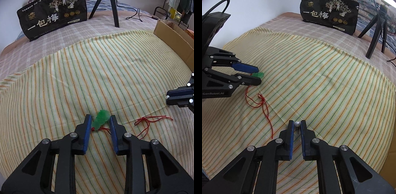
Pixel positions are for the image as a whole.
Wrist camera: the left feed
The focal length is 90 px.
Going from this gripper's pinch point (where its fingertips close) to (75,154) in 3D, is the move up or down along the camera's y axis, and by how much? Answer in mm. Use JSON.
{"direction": "down", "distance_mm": 18}

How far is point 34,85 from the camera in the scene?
0.141 metres

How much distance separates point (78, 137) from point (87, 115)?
0.135ft

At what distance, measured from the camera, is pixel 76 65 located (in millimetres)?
157

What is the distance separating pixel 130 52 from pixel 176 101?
13.5 centimetres

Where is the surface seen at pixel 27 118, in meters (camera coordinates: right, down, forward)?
(-0.115, 0.037, 0.117)

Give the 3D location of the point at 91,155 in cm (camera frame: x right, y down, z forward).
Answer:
(-0.8, 7.6, 10.2)

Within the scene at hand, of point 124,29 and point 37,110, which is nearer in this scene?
point 37,110

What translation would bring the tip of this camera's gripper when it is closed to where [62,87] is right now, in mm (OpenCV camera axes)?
(-59, -45, 8)

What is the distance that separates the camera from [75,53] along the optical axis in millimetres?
171

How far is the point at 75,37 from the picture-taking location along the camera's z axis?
198mm

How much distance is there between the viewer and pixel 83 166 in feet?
0.313

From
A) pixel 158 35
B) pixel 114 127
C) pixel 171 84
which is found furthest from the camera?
pixel 158 35

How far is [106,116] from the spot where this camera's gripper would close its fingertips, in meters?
0.015

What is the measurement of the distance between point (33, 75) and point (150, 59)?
248 mm

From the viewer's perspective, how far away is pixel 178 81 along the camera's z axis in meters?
0.144

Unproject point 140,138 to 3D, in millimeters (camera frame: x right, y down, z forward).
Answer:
(60, 59, 109)

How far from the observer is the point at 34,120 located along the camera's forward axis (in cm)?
11.7

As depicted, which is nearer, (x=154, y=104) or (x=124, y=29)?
(x=154, y=104)

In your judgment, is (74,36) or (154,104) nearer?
(154,104)

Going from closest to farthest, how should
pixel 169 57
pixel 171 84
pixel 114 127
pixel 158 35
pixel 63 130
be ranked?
1. pixel 114 127
2. pixel 63 130
3. pixel 171 84
4. pixel 169 57
5. pixel 158 35

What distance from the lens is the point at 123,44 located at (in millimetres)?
182

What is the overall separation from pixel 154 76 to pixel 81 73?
0.445 feet

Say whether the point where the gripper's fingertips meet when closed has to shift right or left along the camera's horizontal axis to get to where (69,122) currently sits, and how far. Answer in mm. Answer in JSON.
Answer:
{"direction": "left", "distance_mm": 41}

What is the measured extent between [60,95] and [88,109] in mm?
49

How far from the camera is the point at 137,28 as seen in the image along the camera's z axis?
22.6 centimetres

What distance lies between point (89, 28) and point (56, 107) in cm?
24.3
